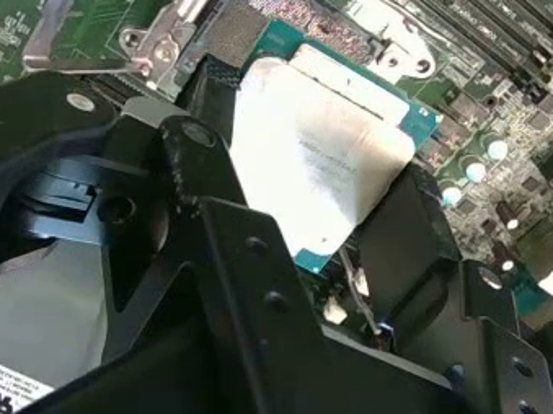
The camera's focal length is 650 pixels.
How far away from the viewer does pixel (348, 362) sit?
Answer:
9.1 cm.
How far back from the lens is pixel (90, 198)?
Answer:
10.7 cm.
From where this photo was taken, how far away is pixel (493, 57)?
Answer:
24.1 cm.
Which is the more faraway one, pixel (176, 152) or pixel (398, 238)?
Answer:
Pixel (398, 238).
